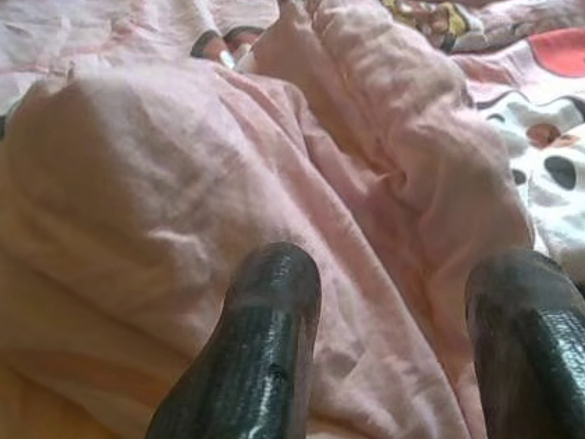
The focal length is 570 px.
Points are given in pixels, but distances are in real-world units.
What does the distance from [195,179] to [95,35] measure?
25.6cm

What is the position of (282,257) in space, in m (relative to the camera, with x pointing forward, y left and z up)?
(0.097, 0.002, -0.007)

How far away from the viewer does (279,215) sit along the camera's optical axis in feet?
0.569

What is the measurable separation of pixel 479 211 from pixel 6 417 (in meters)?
0.168

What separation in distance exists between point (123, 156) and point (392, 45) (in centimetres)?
12.1

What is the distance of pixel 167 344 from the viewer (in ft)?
0.522

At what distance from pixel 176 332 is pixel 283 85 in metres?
0.126

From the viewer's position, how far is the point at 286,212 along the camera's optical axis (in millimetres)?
177

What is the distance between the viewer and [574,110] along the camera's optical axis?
0.297 meters

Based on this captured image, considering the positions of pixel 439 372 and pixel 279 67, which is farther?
pixel 279 67

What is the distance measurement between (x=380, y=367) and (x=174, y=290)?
6.7 centimetres

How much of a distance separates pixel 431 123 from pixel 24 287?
5.55 inches

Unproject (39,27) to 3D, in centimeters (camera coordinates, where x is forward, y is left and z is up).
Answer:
(37.4, 15.6, 11.9)

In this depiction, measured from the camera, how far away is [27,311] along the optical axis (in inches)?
6.72

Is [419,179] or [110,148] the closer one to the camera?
[110,148]

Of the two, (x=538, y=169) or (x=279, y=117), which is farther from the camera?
(x=538, y=169)

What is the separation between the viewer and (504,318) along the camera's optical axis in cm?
7.3

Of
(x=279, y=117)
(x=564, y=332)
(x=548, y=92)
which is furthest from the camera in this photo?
(x=548, y=92)

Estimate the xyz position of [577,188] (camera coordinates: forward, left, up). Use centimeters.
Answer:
(25.4, -13.4, 1.5)

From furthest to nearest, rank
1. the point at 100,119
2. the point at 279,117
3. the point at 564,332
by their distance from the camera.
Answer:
the point at 279,117 > the point at 100,119 > the point at 564,332

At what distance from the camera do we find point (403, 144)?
0.666 ft

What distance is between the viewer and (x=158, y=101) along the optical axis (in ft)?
0.536

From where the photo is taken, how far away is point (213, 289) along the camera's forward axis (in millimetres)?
160
